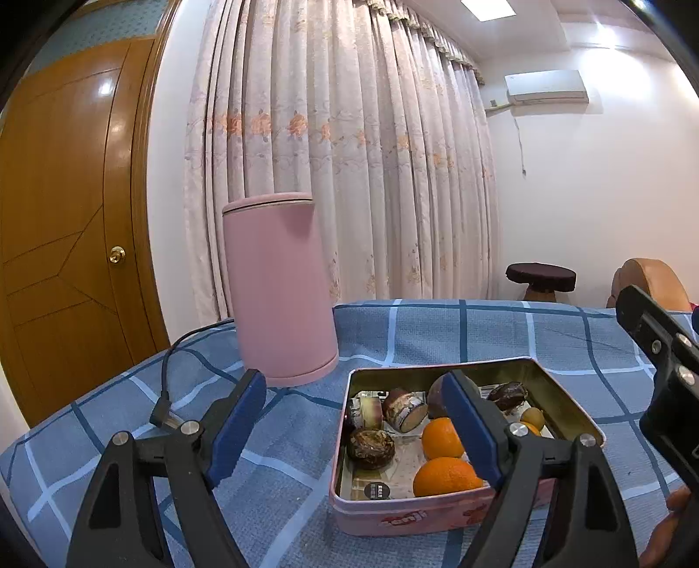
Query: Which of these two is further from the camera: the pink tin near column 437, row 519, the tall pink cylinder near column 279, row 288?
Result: The tall pink cylinder
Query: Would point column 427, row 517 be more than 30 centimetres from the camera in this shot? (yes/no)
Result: No
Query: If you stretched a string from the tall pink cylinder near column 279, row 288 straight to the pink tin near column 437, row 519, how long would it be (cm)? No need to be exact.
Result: About 26 centimetres
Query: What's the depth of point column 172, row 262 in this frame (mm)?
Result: About 808 millimetres
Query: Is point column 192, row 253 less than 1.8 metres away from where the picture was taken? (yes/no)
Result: Yes
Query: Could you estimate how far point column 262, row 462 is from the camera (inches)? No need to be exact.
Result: About 7 inches
